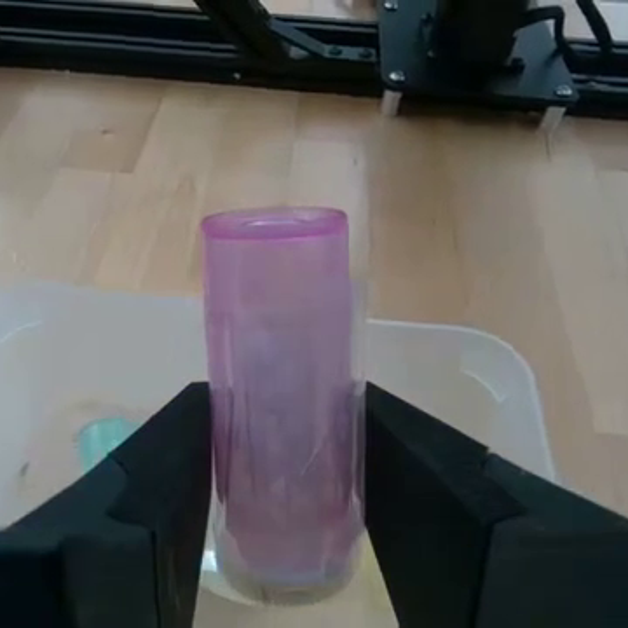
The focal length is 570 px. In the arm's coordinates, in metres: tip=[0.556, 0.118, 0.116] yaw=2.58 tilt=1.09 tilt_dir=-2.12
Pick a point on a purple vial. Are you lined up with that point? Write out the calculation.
Purple vial: pixel (278, 393)
Where the gripper would land, going straight down: (292, 411)
Offset right in the image ≈ -0.004 m
Offset up in the image ≈ -0.008 m, ignoring height (the point only appears above the landing spot because of the viewpoint)
Image right, in the arm's axes = (cos(yaw), sin(yaw)) = (cos(2.58), sin(2.58)) = (-0.846, 0.533)
Image up, in the arm's axes = (-sin(yaw), cos(yaw)) = (-0.533, -0.846)
Move = offset right × image right + offset up × image up = -0.004 × (-0.846, 0.533) + (-0.008) × (-0.533, -0.846) = (0.008, 0.005) m
New position = tip + move = (0.556, 0.118) + (0.008, 0.005) = (0.564, 0.123) m
Length of the move = √(0.008² + 0.005²) = 0.009 m
Lined up (within 0.02 m)? 0.009 < 0.02, so yes
